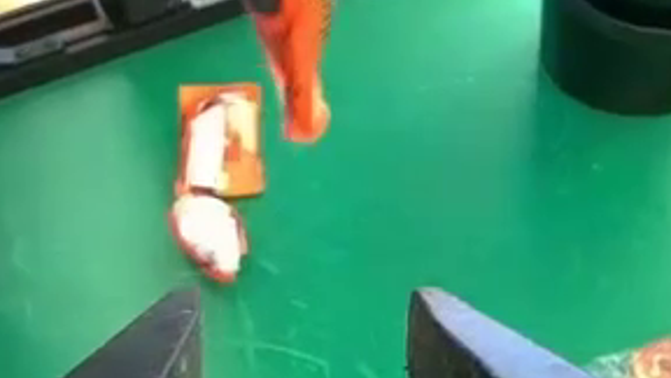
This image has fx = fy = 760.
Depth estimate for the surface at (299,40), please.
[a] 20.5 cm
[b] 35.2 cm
[a]
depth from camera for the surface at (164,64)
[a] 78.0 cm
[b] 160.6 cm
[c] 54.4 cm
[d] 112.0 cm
[c]
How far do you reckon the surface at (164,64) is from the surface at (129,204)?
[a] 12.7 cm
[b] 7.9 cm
[a]
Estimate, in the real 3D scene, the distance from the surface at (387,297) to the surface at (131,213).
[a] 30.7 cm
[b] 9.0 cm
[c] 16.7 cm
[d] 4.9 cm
[c]
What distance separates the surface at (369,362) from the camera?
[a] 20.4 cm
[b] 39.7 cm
[b]
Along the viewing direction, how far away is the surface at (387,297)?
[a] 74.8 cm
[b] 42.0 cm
[b]
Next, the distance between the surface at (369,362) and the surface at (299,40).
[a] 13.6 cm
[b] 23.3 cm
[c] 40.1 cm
[b]
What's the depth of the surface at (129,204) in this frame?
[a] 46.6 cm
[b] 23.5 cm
[a]
